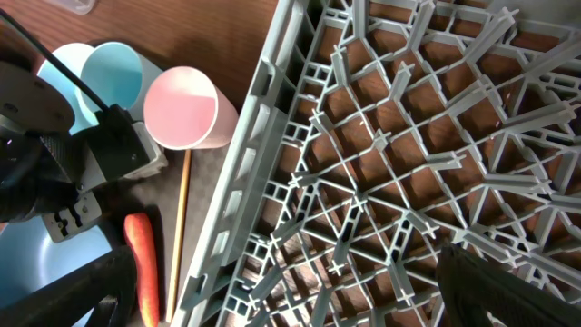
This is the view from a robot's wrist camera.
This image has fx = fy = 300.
Moving the rack near [381, 163] over to the pink cup near [186, 107] requires a horizontal shift in the frame to the left.
The way the pink cup near [186, 107] must go, vertically in the frame, to land at the rack near [381, 163] is down.
